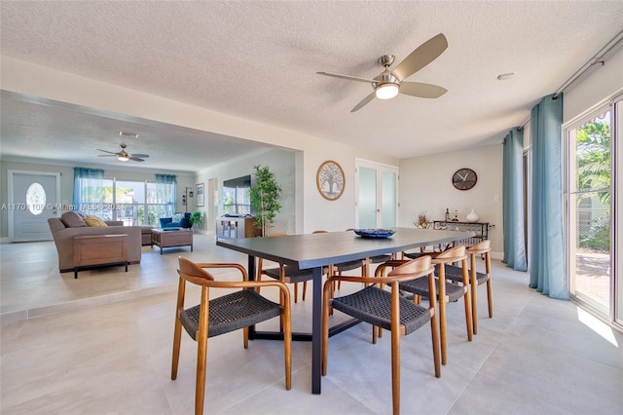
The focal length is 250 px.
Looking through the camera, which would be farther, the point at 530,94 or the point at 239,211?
the point at 239,211

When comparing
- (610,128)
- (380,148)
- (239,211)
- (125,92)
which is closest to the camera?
(610,128)

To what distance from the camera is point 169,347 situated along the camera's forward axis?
1875 mm

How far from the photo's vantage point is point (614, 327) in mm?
2115

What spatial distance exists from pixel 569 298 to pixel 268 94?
13.5 ft

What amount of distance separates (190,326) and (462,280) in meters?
1.96

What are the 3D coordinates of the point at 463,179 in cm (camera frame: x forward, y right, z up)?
(563, 340, 62)

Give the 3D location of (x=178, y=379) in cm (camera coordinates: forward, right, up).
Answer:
(151, -80, -103)

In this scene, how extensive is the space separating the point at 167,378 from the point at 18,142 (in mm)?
7093

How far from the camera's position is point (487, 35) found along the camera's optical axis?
1.90 metres

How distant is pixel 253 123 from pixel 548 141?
148 inches

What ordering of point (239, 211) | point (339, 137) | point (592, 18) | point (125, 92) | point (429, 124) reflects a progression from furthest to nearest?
point (239, 211)
point (339, 137)
point (429, 124)
point (125, 92)
point (592, 18)

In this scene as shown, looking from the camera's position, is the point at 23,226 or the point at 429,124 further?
the point at 23,226

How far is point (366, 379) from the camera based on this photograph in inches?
59.5

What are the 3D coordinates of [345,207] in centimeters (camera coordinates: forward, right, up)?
(525, 70, 1)

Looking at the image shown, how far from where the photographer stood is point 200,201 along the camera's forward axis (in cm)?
979

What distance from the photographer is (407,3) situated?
160 cm

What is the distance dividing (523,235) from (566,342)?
9.25ft

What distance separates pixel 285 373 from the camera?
147cm

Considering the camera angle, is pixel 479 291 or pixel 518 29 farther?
pixel 479 291

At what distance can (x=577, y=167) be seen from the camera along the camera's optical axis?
9.39 ft

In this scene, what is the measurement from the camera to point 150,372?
157cm

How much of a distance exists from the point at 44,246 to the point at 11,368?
682cm
